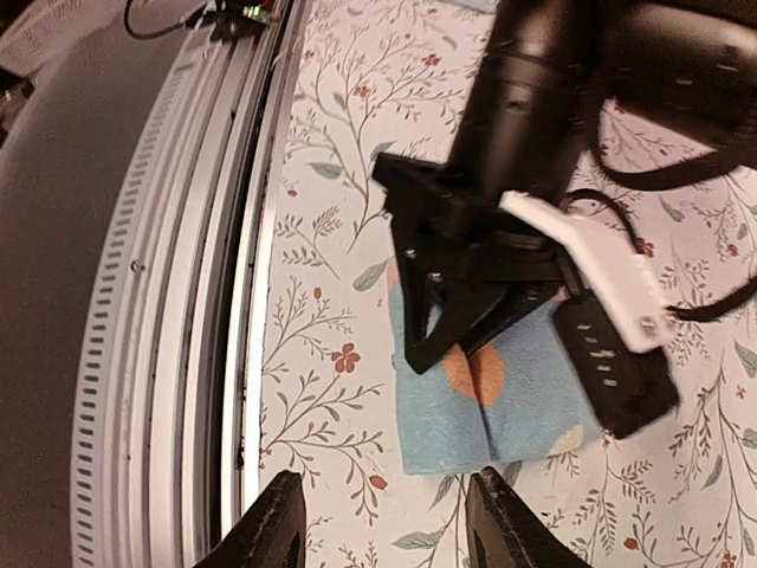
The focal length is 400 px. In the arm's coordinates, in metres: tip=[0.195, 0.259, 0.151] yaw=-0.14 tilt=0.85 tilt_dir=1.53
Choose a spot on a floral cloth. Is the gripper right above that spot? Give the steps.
Floral cloth: pixel (660, 497)
Going straight down, the gripper lands at: (410, 465)
Error right in the picture ≈ 0.159 m
Error up in the picture ≈ -0.045 m
Picture right, in the arm's axes = (cos(yaw), sin(yaw)) = (cos(-0.14), sin(-0.14)) = (0.990, -0.140)
Picture up, in the arm's axes = (-sin(yaw), cos(yaw)) = (0.140, 0.990)
Move = error right × picture right + error up × picture up = 0.159 × (0.990, -0.140) + (-0.045) × (0.140, 0.990) = (0.151, -0.067) m
New position = tip + move = (0.195, 0.259) + (0.151, -0.067) = (0.346, 0.192) m
Distance to move = √(0.151² + (-0.067)²) = 0.165 m
Lined up (within 0.02 m)? 0.165 ≥ 0.02, so no
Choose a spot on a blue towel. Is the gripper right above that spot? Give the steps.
Blue towel: pixel (529, 413)
Going straight down, the gripper lands at: (410, 465)
Error right in the picture ≈ 0.067 m
Error up in the picture ≈ 0.024 m
Picture right, in the arm's axes = (cos(yaw), sin(yaw)) = (cos(-0.14), sin(-0.14)) = (0.990, -0.140)
Picture up, in the arm's axes = (-sin(yaw), cos(yaw)) = (0.140, 0.990)
Move = error right × picture right + error up × picture up = 0.067 × (0.990, -0.140) + 0.024 × (0.140, 0.990) = (0.070, 0.014) m
New position = tip + move = (0.195, 0.259) + (0.070, 0.014) = (0.265, 0.273) m
Distance to move = √(0.070² + 0.014²) = 0.071 m
Lined up (within 0.02 m)? 0.071 ≥ 0.02, so no
